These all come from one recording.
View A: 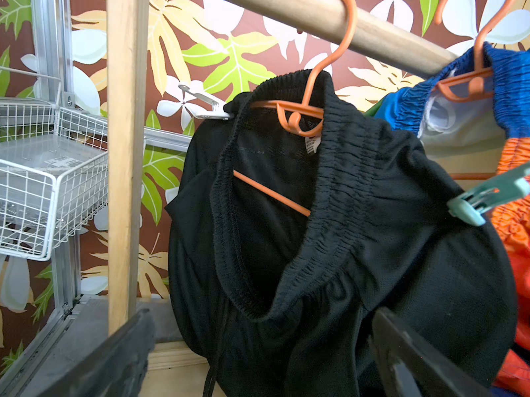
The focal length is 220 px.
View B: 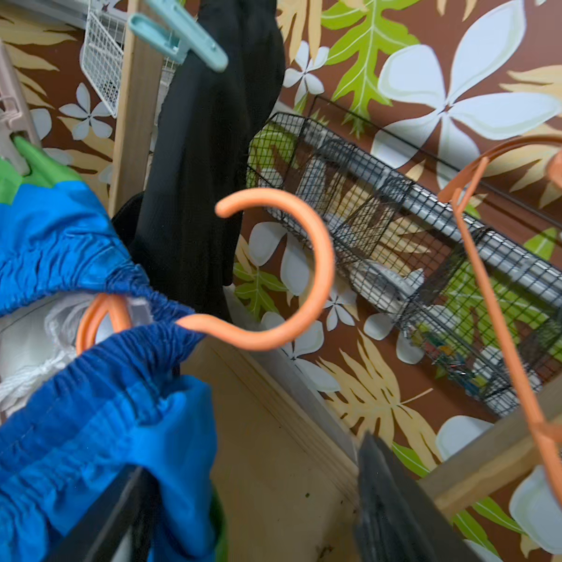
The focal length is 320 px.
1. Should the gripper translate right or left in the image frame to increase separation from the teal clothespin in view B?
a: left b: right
b
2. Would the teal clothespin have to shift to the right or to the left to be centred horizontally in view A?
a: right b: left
b
